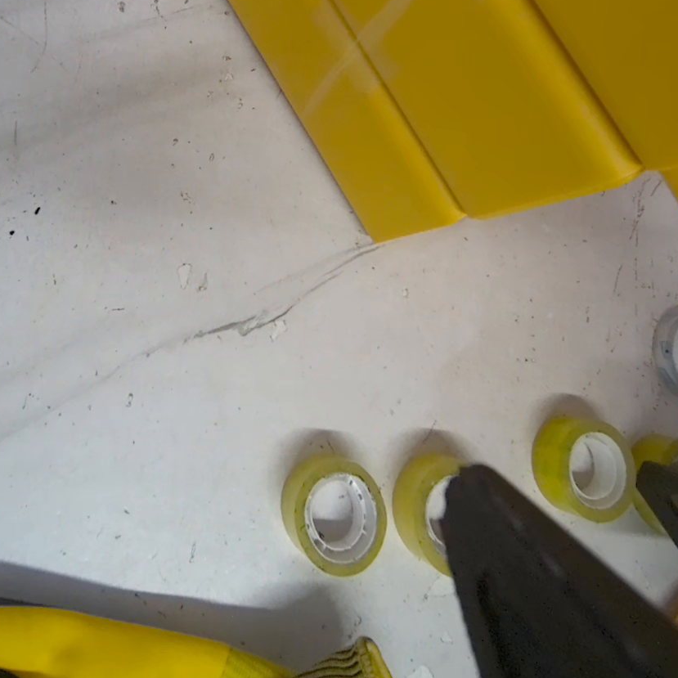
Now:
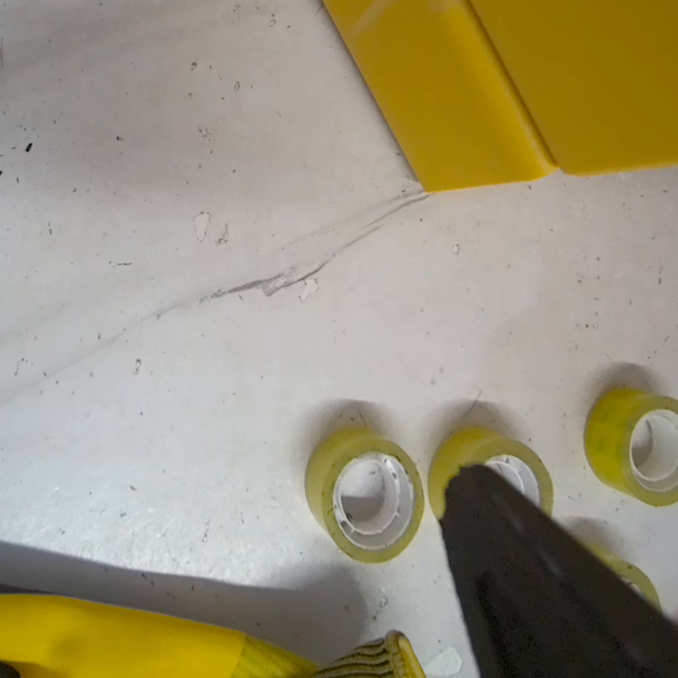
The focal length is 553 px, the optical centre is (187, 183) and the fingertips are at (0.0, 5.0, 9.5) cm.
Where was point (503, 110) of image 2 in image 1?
[420, 170]
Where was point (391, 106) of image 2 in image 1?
[340, 171]
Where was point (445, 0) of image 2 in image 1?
[368, 85]
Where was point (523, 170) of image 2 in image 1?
[441, 218]
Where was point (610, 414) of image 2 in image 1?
[551, 439]
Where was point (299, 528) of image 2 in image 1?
[277, 549]
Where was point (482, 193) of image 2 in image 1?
[421, 243]
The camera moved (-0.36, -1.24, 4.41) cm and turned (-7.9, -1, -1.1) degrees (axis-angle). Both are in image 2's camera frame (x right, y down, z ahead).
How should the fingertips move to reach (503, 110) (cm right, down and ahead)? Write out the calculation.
In image 1: (420, 170)
Lens distortion: small
Without the rotation = (420, 170) rotated by (7.9, 1, 1.1) degrees = (435, 97)
Parallax in x = 435 − 503 = -68 px
Pixels from centre = 435 − 187 = 248 px
Depth = (focal length × move right − pixels from centre × move ahead) / parallax = (553 × (-0.36) − 248 × 4.41) / (-68) = (-199.08 − 1093.68) / (-68) = -1292.76 / (-68) = 19.0 cm
Right of the camera = (x − centre x) × depth / focal length = (503 − 187) × 19.0 / 553 = 10.9 cm
Down from the camera = (y − centre y) × depth / focal length = (110 − 183) × 19.0 / 553 = -2.5 cm
From the fingertips = (right, down, depth) − fingertips = (10.9, -2.5, 19.0) − (0.0, 5.0, 9.5) = (10.9, -7.5, 9.5) cm
Between the fingers? no
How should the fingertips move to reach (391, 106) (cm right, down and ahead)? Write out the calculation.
In image 1: (340, 171)
Lens distortion: small
Without the rotation = (340, 171) rotated by (7.9, 1, 1.1) degrees = (353, 97)
Parallax in x = 353 − 391 = -38 px
Pixels from centre = 353 − 187 = 166 px
Depth = (focal length × move right − pixels from centre × move ahead) / parallax = (553 × (-0.36) − 166 × 4.41) / (-38) = (-199.08 − 732.06) / (-38) = -931.14 / (-38) = 24.5 cm
Right of the camera ≈ 9.0 cm
Down from the camera ≈ -3.2 cm
From the fingertips = (right, down, depth) − fingertips = (9.0, -3.2, 24.5) − (0.0, 5.0, 9.5) = (9.0, -8.2, 15.0) cm
Between the fingers? no
